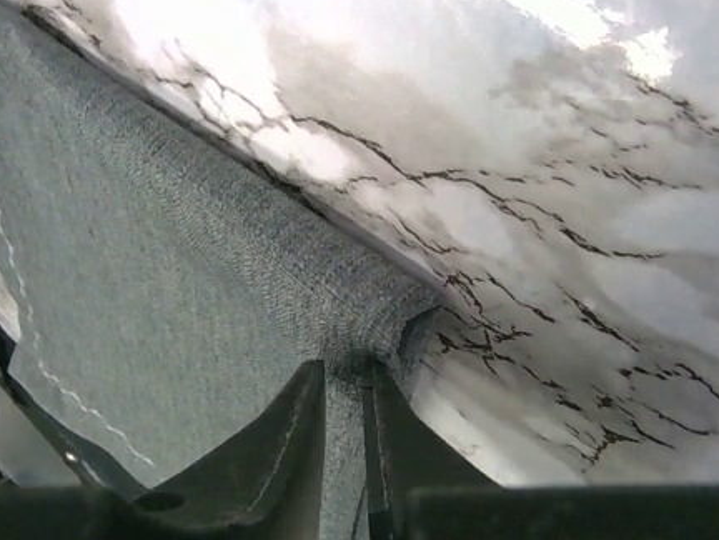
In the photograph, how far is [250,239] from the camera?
0.530 ft

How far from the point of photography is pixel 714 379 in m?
0.11

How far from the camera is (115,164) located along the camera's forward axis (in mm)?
203

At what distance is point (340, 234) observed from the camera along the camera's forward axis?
0.15 metres

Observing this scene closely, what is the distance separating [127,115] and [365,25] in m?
0.09

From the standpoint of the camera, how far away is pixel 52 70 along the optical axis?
20.3 cm

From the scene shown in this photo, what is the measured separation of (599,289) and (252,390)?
139 mm

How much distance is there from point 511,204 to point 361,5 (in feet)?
0.15

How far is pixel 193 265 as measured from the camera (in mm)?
207

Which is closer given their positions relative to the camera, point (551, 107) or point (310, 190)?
point (551, 107)

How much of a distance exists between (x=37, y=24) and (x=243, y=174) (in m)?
0.10

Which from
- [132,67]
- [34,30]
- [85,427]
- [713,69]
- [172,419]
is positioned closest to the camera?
[713,69]

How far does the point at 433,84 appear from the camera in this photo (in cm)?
12.1

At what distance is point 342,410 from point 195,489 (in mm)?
91

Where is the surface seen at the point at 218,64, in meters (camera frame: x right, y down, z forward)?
(-0.034, -0.050, 0.160)

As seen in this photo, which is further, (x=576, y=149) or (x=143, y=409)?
(x=143, y=409)

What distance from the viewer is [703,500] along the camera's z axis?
33mm

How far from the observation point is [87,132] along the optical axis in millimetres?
204

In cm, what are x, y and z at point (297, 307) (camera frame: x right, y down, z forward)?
(-1.5, 0.9, 15.8)

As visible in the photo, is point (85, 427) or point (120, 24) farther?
point (85, 427)

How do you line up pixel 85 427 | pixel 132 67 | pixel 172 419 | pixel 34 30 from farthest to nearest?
pixel 85 427 > pixel 172 419 > pixel 34 30 > pixel 132 67

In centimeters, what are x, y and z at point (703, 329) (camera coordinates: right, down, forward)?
(5.8, 1.0, 10.8)

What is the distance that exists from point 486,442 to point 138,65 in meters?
0.14
